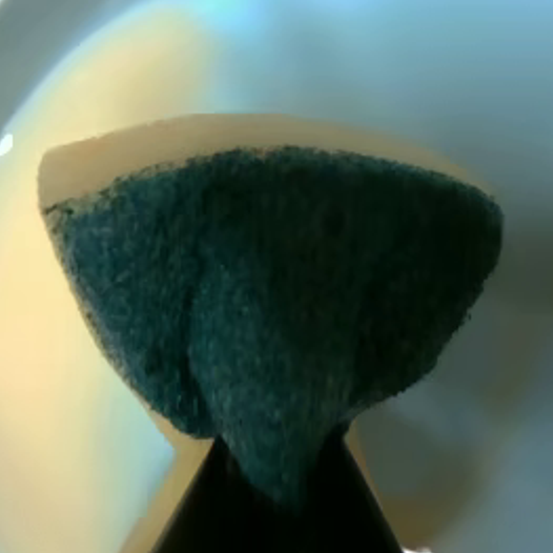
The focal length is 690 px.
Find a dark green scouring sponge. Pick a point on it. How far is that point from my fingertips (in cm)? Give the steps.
Where the fingertips would meet: at (276, 466), depth ≈ 9.5 cm
Dark green scouring sponge: at (278, 265), depth ≈ 7.4 cm
Forward = object depth - fingertip depth = 7.4 - 9.5 = -2.1 cm
Right of the fingertips ≈ 0.0 cm
Down from the fingertips ≈ -2.9 cm
Straight-line distance = sqrt(forward^2 + right^2 + down^2) = sqrt((-2.1)^2 + 0.0^2 + (-2.9)^2) = 3.6 cm
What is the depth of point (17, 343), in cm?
11.6
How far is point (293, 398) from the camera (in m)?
0.08
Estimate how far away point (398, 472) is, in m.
0.12
